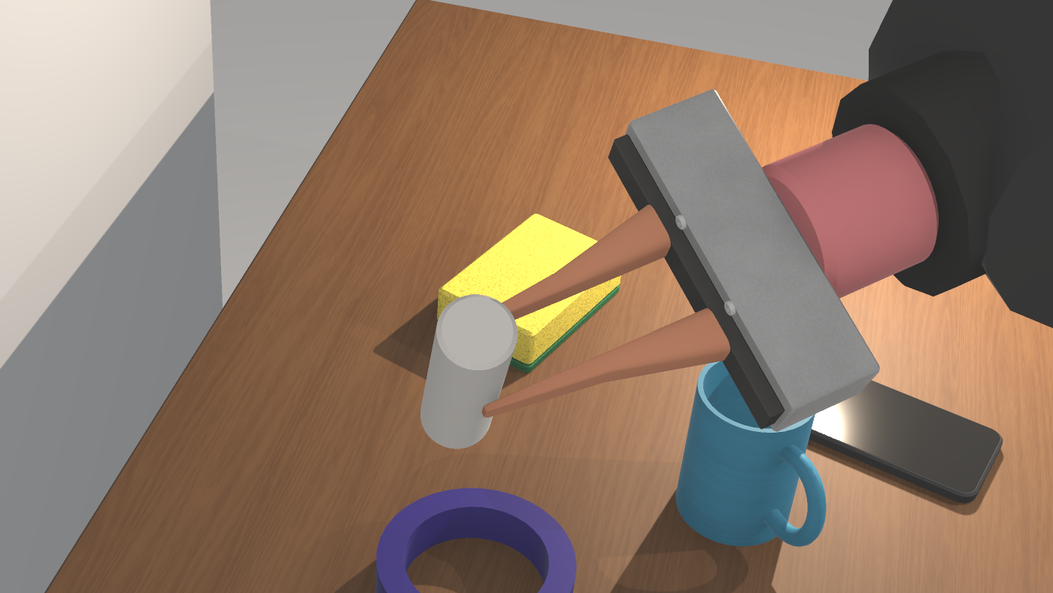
The depth at the phone at (911, 440) is 97.6cm.
Comparing the cylinder at (466, 369) with the mug at (744, 470), the nearer to the camera is the cylinder.
The estimated depth of point (189, 441) from the camera is 93.6cm.
Point (700, 332) lies at roughly 53.3cm from the camera.
Measured from the camera, point (876, 153) is 54.8cm away.
